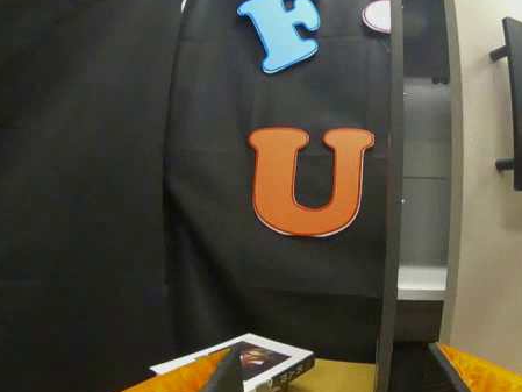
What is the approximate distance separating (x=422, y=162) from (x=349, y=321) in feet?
1.480

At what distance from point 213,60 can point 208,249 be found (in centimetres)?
59.2

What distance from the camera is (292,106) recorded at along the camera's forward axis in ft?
2.997

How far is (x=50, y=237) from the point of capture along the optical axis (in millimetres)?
738

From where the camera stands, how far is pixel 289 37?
3.162 ft

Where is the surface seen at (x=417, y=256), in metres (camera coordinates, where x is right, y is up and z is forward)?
(0.274, -0.125, 0.608)

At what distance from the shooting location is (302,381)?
2.286 feet

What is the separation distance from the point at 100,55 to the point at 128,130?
9.17 inches

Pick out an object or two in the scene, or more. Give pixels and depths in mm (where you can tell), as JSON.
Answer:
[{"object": "book", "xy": [255, 365], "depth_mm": 567}, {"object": "dark cabinet", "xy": [406, 174]}]

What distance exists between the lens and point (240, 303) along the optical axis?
3.013 ft

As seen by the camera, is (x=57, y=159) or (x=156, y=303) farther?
(x=156, y=303)

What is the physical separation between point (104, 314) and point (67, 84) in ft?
2.014

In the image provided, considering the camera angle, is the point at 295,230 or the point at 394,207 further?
the point at 295,230

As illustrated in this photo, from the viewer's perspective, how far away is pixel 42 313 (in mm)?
706

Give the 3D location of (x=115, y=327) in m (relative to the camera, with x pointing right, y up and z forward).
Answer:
(-0.380, -0.366, 0.836)

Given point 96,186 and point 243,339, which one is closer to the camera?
point 243,339

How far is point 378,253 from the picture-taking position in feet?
2.528

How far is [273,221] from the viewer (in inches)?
34.50
